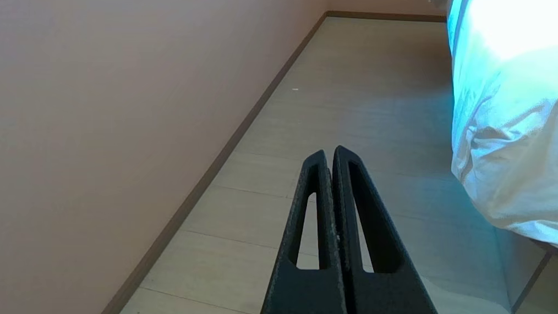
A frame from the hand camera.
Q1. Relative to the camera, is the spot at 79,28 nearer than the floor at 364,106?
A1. yep

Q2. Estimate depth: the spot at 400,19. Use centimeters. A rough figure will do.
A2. Approximately 256 cm.

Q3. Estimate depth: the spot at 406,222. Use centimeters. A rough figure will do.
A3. Close to 101 cm.

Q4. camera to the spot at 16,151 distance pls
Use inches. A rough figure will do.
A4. The depth is 23 in.

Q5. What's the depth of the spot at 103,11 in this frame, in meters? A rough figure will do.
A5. Approximately 0.72 m.

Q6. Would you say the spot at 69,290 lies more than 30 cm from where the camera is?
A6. yep

